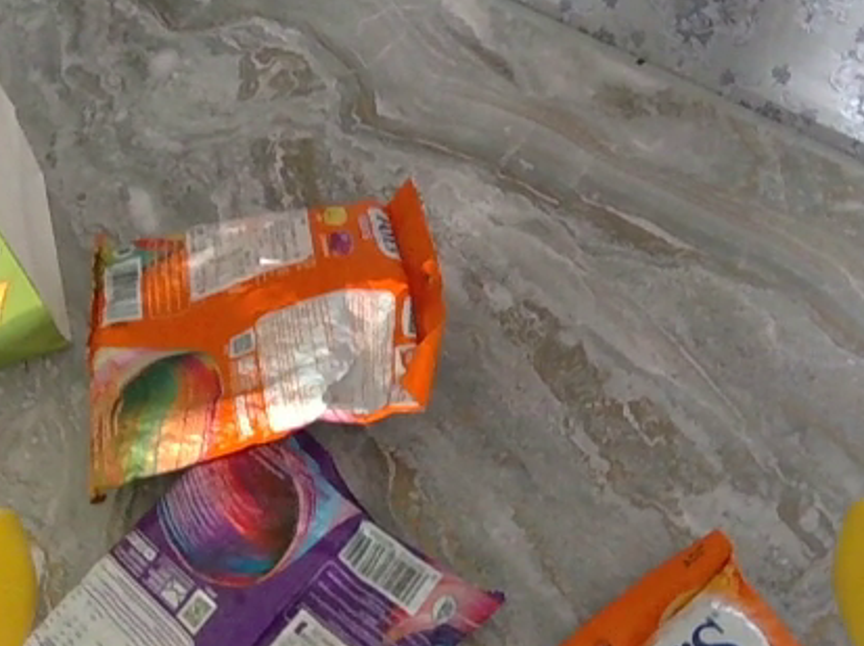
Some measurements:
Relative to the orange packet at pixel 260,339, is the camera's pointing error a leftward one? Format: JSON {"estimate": "no"}
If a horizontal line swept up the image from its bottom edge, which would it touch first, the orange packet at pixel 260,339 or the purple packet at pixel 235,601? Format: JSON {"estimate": "the purple packet"}
